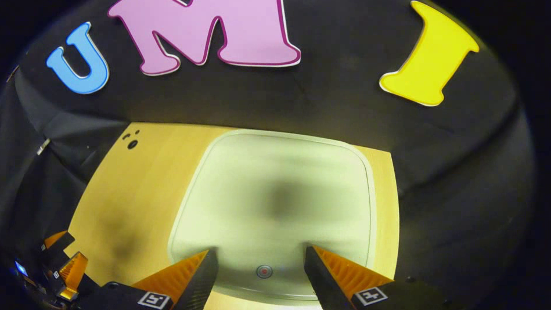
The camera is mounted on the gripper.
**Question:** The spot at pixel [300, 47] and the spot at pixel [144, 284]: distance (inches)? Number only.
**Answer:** 14.6

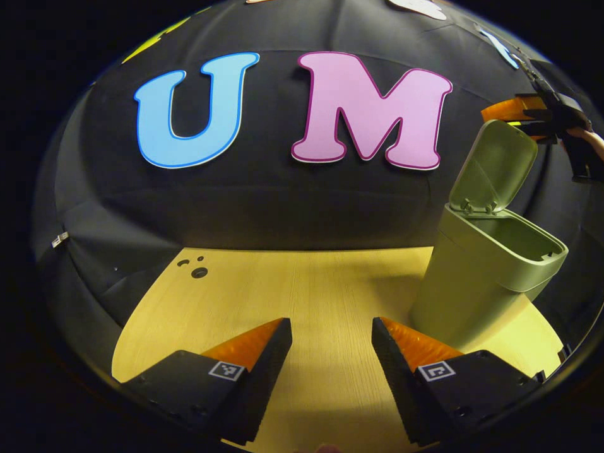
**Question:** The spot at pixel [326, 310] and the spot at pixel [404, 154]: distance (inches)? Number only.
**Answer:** 16.6

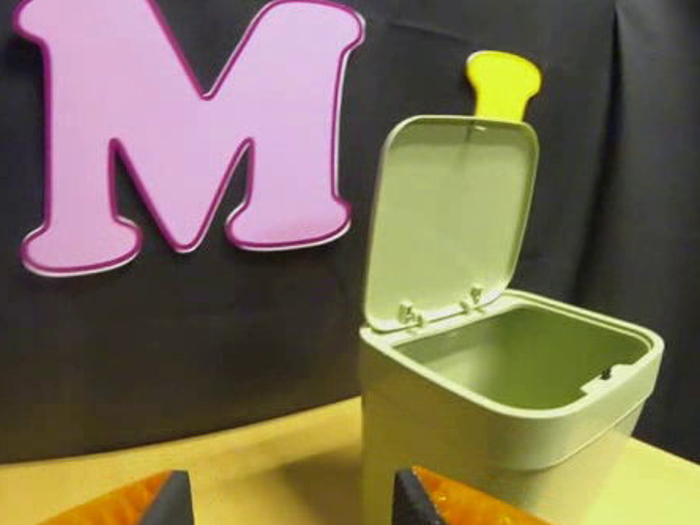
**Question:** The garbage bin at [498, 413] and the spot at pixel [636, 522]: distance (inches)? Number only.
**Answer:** 14.7

